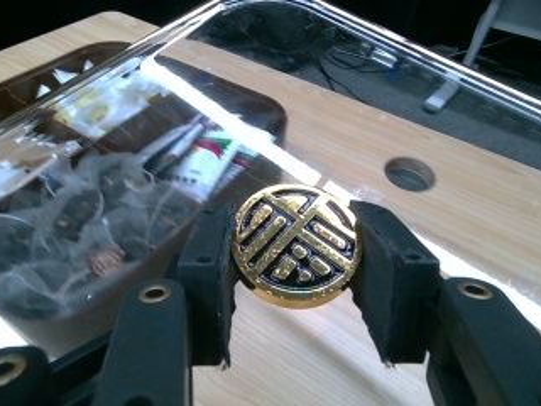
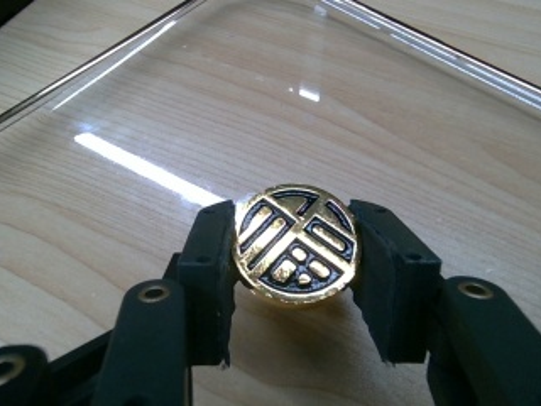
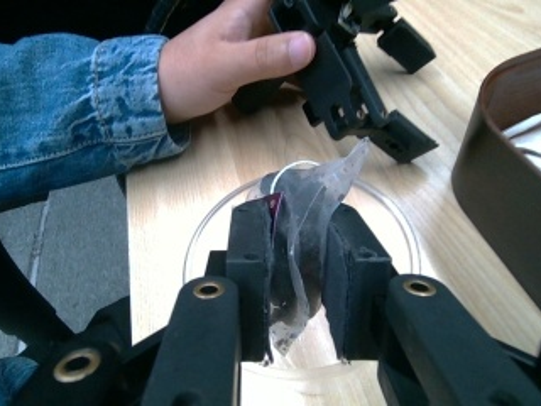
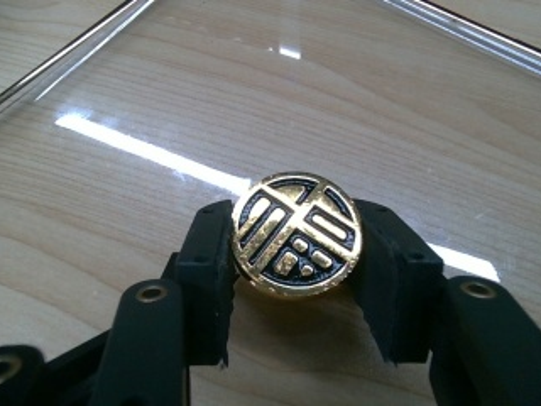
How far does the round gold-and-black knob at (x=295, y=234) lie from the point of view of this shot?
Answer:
approx. 8.8 cm
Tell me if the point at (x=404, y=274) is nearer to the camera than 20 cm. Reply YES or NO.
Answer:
YES
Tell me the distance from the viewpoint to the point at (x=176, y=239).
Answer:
approx. 12.0 cm
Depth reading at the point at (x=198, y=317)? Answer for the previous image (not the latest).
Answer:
approx. 6.1 cm
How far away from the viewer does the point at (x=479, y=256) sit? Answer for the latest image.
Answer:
approx. 11.8 cm
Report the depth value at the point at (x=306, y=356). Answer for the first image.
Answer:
approx. 24.3 cm
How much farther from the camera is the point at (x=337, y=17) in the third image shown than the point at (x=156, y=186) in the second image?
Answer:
6.5 cm
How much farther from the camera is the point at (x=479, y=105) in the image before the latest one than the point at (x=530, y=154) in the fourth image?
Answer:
4.1 cm
